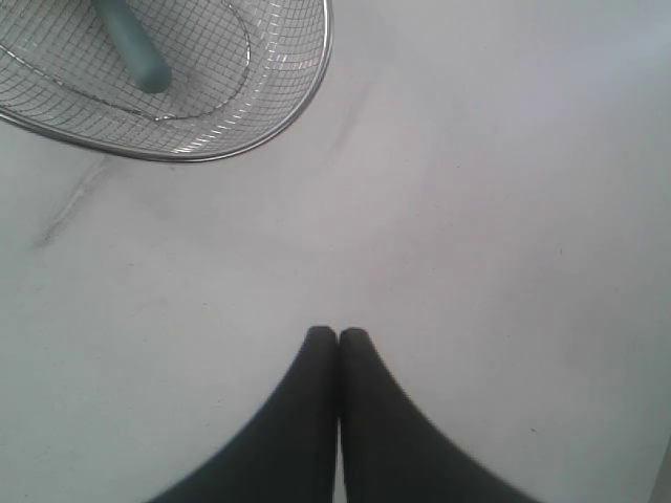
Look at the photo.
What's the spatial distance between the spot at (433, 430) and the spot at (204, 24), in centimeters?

Close to 36.8 centimeters.

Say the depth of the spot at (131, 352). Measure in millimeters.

The depth is 341 millimeters.

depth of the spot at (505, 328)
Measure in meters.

0.416 meters.

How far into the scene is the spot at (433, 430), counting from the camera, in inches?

3.0 inches, roughly.

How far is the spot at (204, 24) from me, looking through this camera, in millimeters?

379 millimeters.

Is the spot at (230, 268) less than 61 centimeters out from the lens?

Yes.

